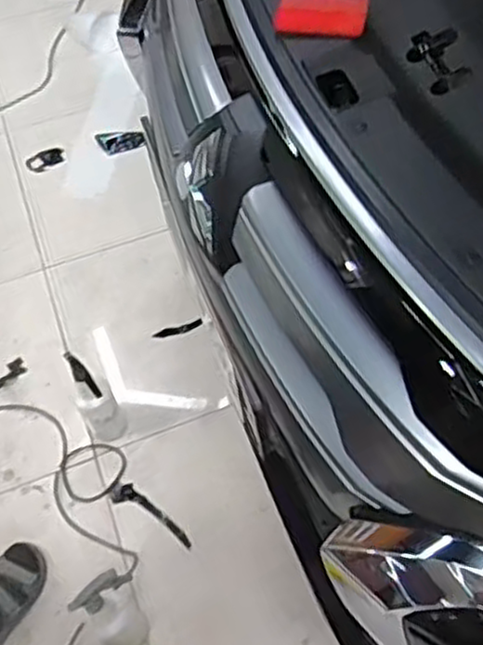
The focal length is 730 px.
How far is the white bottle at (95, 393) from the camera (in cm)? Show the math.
Edges: (68, 351), (116, 439)
True size ≈ 22.3 cm
Size in pixels = √((116 − 68)² + (439 − 351)²) = 100 px
Distance from the camera = focal length × true size / size in pixels = 730 × 22.3 / 100 = 162.8 cm
